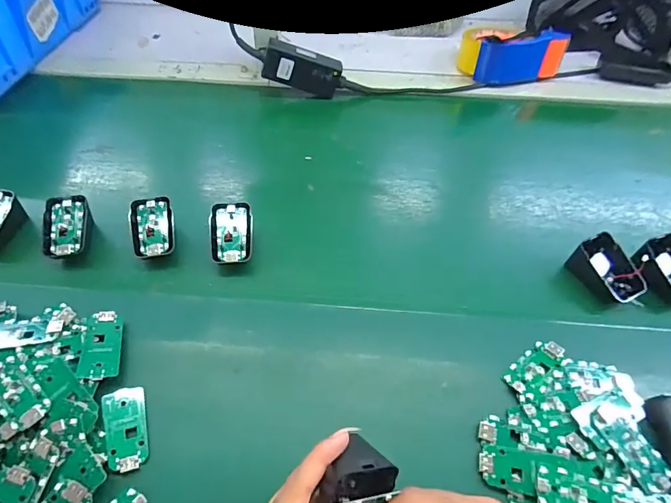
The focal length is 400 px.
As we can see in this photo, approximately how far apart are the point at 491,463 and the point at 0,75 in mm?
812

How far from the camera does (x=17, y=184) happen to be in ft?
2.161

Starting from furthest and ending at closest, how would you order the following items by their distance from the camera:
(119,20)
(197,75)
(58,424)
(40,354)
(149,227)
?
(119,20) → (197,75) → (149,227) → (40,354) → (58,424)

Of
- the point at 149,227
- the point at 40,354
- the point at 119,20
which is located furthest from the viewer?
the point at 119,20

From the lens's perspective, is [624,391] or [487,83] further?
[487,83]

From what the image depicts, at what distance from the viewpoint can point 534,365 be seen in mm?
375

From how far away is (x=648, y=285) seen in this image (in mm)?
432

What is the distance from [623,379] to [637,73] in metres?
0.566

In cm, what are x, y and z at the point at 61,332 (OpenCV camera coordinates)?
(-24.7, 7.3, 35.0)

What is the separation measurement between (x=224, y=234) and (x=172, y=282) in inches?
2.93

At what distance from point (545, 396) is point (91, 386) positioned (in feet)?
1.264

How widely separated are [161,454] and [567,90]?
759 millimetres

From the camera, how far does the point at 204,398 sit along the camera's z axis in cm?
33.8

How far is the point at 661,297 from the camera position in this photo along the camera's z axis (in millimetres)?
432

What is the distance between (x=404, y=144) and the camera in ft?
2.414

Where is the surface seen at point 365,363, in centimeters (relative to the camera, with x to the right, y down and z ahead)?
(2.7, 10.3, 37.3)

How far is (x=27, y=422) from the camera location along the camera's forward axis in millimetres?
298

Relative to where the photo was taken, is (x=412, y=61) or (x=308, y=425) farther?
(x=412, y=61)

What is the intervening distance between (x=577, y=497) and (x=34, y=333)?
458 mm

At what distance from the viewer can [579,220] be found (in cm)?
50.5

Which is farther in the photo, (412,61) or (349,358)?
(412,61)

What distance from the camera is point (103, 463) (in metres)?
0.300

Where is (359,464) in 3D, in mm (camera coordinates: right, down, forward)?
(14, 133, 254)
